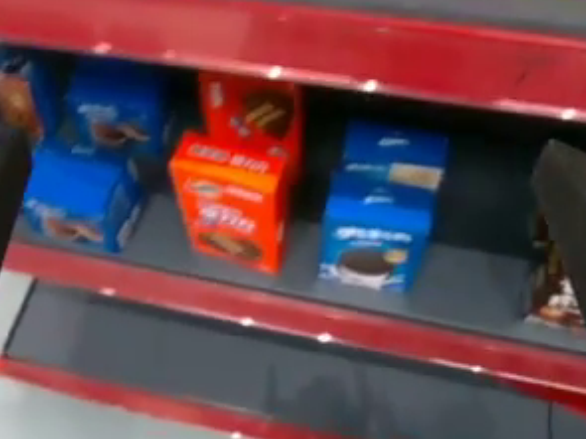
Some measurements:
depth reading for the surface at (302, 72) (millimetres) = 364
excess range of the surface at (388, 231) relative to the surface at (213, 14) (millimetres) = 265
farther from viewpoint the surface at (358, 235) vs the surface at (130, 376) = surface at (130, 376)
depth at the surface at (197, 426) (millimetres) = 1117
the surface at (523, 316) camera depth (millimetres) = 706
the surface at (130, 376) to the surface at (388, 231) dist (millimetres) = 662
